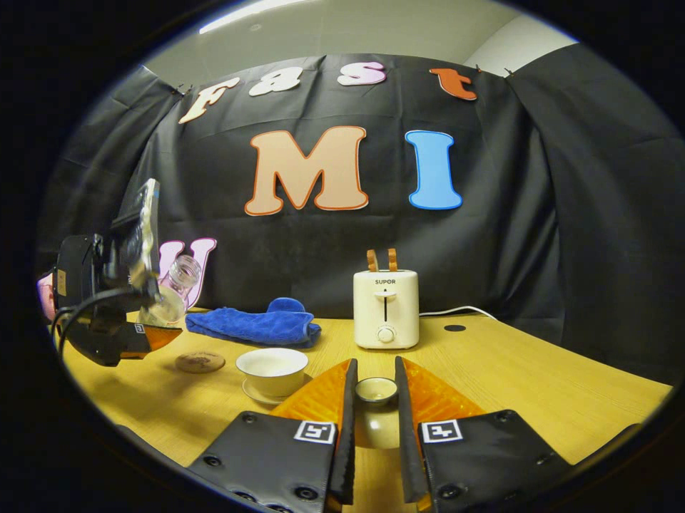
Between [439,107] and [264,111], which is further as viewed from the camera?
[264,111]

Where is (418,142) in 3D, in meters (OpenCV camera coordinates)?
(0.241, -0.442, 0.651)

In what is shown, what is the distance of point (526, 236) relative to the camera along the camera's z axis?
0.57m

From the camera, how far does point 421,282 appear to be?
675mm

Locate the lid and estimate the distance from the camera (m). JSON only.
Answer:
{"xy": [376, 392], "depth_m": 0.105}

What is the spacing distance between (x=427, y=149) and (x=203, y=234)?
0.90 meters

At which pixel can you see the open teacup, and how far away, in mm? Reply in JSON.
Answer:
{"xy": [272, 370], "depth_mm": 265}

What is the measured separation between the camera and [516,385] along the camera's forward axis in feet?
0.65

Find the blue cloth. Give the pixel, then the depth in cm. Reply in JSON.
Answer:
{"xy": [253, 324], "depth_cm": 52.3}

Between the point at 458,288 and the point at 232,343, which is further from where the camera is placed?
the point at 458,288

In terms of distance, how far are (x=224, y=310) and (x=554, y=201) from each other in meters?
1.20

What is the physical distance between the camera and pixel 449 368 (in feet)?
1.00

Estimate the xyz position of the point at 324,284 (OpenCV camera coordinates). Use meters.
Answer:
(-0.061, 0.104, 0.737)

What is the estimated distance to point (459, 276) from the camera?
0.65 m

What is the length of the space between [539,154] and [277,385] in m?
1.07

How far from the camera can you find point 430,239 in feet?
2.21

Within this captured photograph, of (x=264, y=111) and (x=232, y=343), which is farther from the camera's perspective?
(x=264, y=111)

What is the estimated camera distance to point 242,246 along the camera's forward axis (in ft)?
2.49

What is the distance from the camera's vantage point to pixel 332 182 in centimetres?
68.0

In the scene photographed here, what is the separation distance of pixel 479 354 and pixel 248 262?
75.0cm
